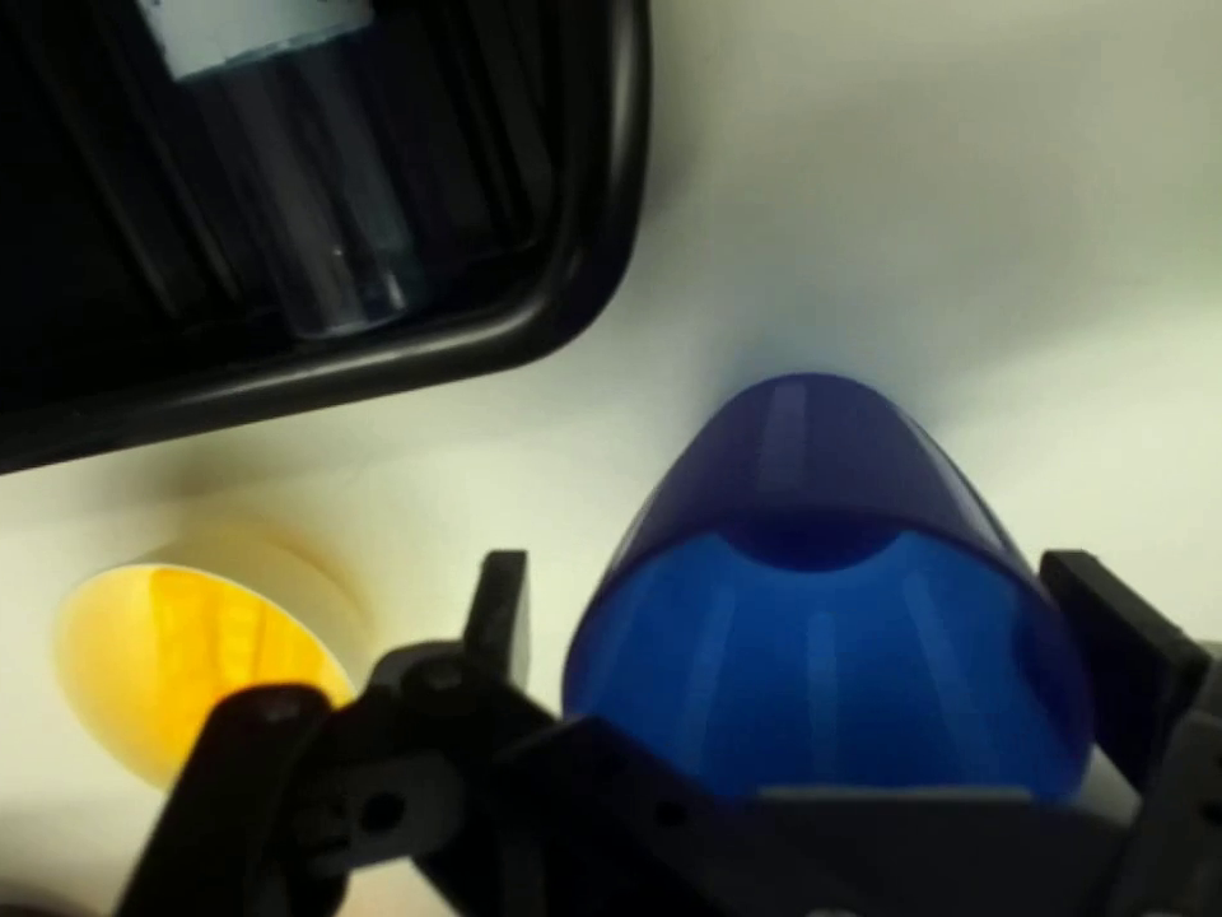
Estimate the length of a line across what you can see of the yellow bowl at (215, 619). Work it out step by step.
True span ≈ 7.6 cm
Edge pixels: (73, 707), (338, 586)
Span in the image = √((338 - 73)² + (707 - 586)²) = 291 px
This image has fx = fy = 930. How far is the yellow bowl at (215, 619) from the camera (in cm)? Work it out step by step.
Depth = focal length × true span / span in the image = 930 × 7.6 / 291 = 24.3 cm
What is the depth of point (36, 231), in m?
0.215
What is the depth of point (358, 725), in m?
0.114
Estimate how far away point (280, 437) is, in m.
0.234
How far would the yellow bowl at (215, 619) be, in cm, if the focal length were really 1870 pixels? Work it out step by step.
Depth = focal length × true span / span in the image = 1870 × 7.6 / 291 = 48.8 cm
